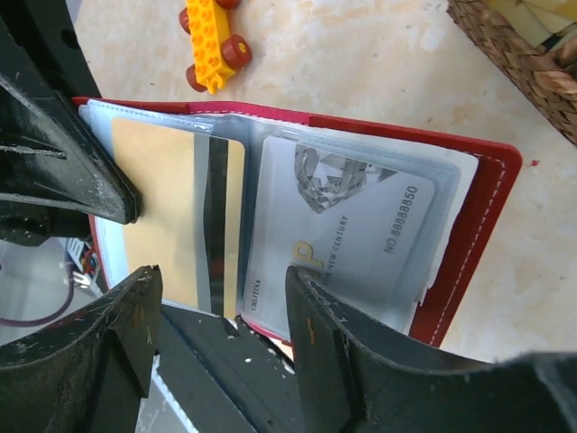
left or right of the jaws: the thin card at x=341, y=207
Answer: I'm going with right.
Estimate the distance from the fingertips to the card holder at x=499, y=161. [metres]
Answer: Estimated at 0.10 m.
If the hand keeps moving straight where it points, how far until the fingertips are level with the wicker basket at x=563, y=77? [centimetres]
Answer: 5 cm along the approach axis.
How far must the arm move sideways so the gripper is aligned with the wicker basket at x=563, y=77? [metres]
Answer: Something like 0.13 m to the right.
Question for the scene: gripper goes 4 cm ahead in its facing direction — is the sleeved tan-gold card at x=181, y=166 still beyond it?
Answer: No
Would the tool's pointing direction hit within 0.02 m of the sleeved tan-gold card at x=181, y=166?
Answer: No
